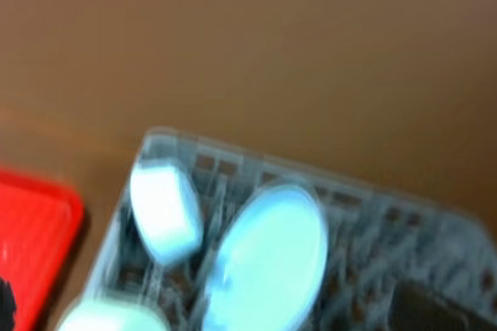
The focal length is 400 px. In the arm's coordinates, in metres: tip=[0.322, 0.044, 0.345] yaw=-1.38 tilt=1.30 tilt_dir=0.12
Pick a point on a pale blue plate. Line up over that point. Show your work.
Pale blue plate: pixel (266, 278)
Where the gripper would land: below the picture
Offset right in the picture: about 0.130 m
Offset up in the picture: about 0.171 m
Picture right, in the arm's axes = (cos(yaw), sin(yaw)) = (cos(-1.38), sin(-1.38)) = (0.190, -0.982)
Picture up, in the arm's axes = (-sin(yaw), cos(yaw)) = (0.982, 0.190)
Move = offset right * picture right + offset up * picture up = 0.130 * (0.190, -0.982) + 0.171 * (0.982, 0.190) = (0.193, -0.095) m
Target = tip + move = (0.322, 0.044) + (0.193, -0.095) = (0.515, -0.051) m
Distance to move = sqrt(0.193^2 + (-0.095)^2) = 0.215 m
Lined up to begin with (within 0.02 m)? 0.215 >= 0.02, so no
